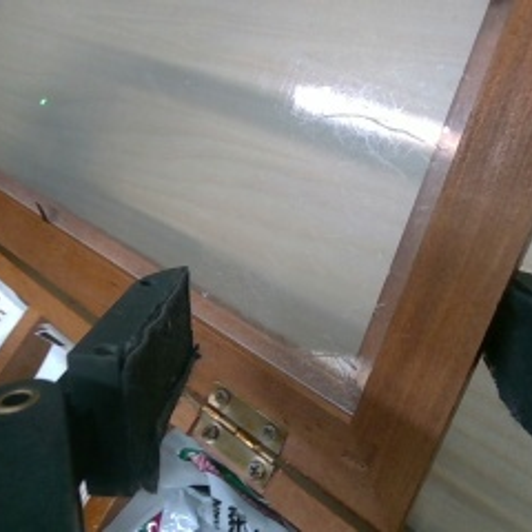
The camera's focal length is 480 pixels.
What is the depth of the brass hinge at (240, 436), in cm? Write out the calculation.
Real size ≈ 1.4 cm
Endpoints: (223, 462), (256, 412)
Size in the image = √((256 - 223)² + (462 - 412)²) = 60 px
Distance = focal length · real size / size in the image = 480 · 1.4 / 60 = 11.2 cm
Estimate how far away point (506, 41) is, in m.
0.077
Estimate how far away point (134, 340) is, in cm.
7.1
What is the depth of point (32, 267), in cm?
17.1
